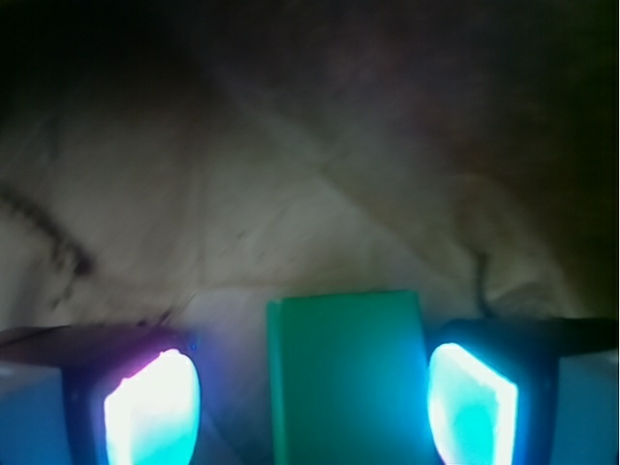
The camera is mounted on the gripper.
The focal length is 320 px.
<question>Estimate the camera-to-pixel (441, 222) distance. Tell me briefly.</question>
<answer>I'd say 3.2 in.</answer>
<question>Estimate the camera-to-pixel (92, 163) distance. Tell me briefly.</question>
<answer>I'd say 2.7 in.</answer>
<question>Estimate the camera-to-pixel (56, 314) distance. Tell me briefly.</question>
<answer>I'd say 2.5 in.</answer>
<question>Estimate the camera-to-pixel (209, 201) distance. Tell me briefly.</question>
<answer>I'd say 2.9 in.</answer>
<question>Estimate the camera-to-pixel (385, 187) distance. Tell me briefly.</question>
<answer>I'd say 3.1 in.</answer>
